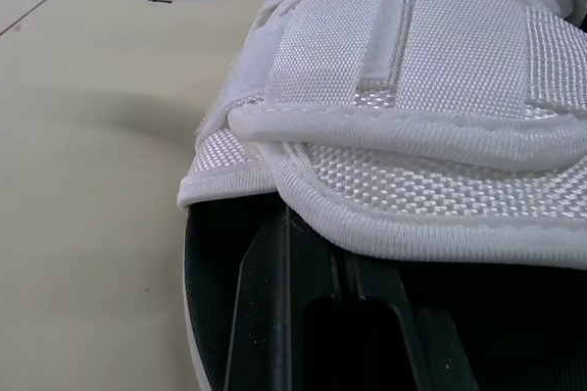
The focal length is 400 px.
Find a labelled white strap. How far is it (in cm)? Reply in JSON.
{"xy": [463, 63], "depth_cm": 6.8}
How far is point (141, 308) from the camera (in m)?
0.104
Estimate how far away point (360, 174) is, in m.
0.064
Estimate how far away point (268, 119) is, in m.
0.074
